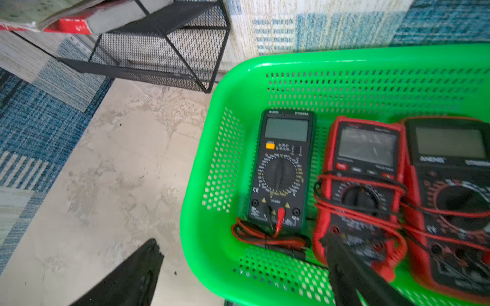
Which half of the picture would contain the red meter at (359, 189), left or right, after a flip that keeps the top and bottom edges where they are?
left
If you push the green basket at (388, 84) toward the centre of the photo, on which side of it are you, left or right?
right
